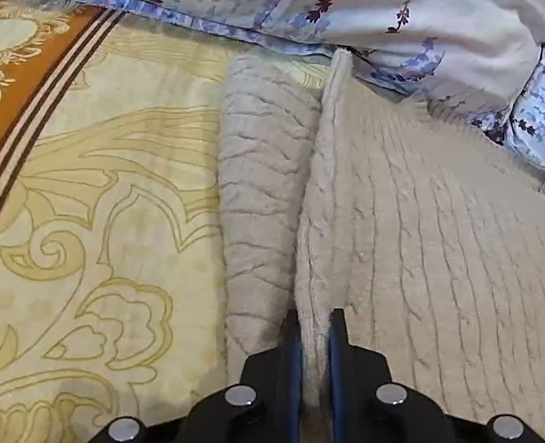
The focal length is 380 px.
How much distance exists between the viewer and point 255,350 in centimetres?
11.8

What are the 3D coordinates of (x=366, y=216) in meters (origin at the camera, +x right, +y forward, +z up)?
(0.041, 0.163, 0.002)

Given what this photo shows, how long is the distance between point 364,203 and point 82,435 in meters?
0.144

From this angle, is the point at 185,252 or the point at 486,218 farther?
the point at 486,218

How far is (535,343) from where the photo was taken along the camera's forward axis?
16.2 cm

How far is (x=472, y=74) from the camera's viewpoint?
0.808 feet

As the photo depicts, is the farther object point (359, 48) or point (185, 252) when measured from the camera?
point (359, 48)

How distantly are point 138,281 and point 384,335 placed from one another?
9.2 cm

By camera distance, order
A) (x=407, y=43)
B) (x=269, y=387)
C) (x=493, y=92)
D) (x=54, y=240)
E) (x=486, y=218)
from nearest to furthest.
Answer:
(x=269, y=387) → (x=54, y=240) → (x=486, y=218) → (x=407, y=43) → (x=493, y=92)

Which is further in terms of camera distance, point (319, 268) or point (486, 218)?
point (486, 218)

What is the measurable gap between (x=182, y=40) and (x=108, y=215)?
13.3 cm

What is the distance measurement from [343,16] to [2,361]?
9.76 inches

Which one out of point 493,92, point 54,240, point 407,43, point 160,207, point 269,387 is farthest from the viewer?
point 493,92

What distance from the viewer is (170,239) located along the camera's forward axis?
0.457ft

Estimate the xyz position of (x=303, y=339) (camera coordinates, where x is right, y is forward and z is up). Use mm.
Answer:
(9, 114, -37)

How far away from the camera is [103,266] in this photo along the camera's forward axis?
123mm

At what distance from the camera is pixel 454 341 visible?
0.469 feet

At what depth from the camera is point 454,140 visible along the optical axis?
10.77 inches

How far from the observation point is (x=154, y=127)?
16.6cm

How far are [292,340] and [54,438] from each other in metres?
0.080

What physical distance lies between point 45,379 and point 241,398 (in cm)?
6.7

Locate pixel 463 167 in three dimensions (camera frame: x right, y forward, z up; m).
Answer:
(0.136, 0.244, 0.040)

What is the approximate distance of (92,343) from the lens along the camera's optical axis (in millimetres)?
107
